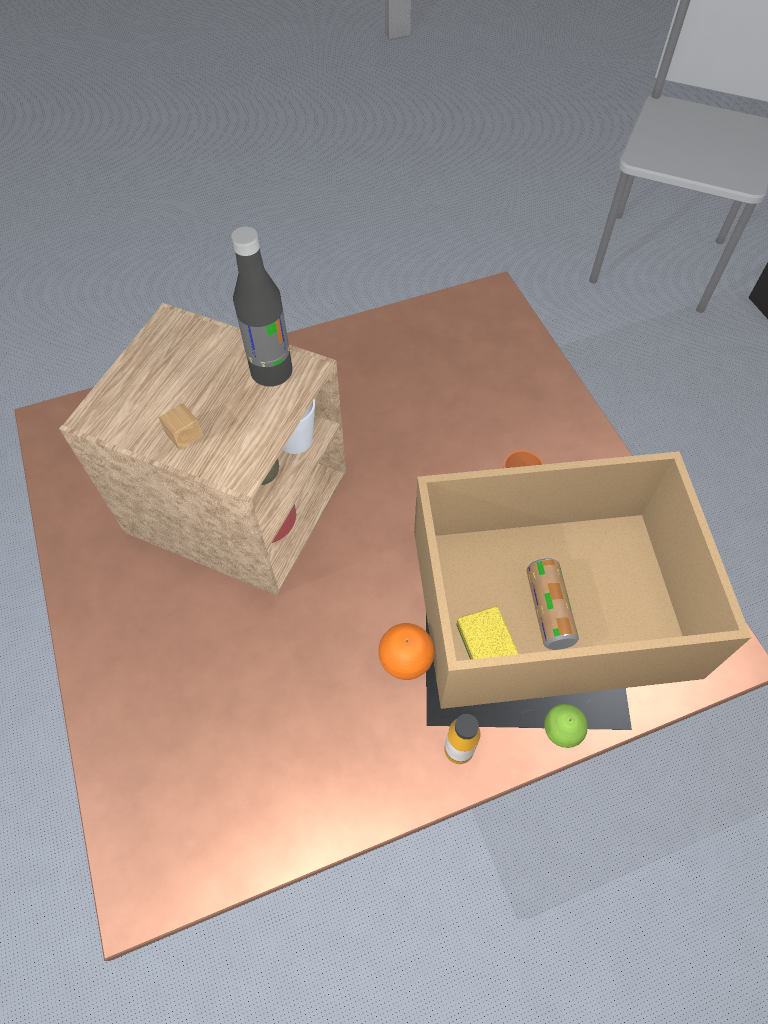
Operator: What distance separates the cube @ (181, 426) from the bottle @ (260, 313) in meters? Reply in plain English.
Robot: Estimated: 0.18 m.
Operator: Taking depth into account, what's the distance between the can @ (552, 604) and point (553, 839) in meters? Reply in plain English.
Robot: About 0.86 m.
Operator: Estimate depth: the can @ (552, 604). (in meters) Reply in plain English.
Robot: About 1.12 m.
Operator: Tell me the distance from the viewpoint to the cube @ (181, 426). (in meters) Reply in plain English.
Robot: Estimated at 0.96 m.
